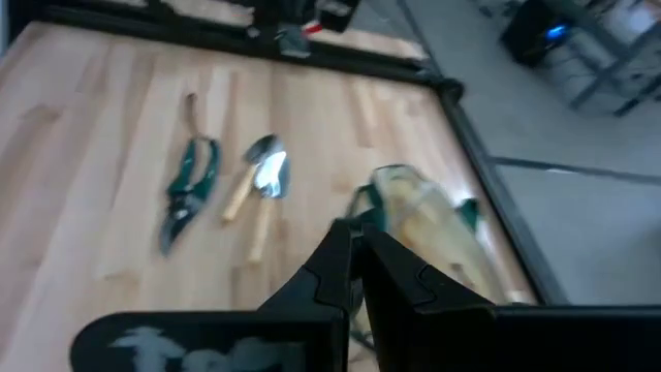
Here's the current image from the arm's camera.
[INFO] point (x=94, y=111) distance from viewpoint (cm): 44.9
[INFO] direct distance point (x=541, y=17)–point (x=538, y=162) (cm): 151.5
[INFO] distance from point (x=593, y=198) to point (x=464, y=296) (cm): 264.1
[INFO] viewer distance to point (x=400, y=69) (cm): 71.1
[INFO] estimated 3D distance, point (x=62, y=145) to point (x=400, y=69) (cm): 59.9
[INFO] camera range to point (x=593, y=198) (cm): 211.4
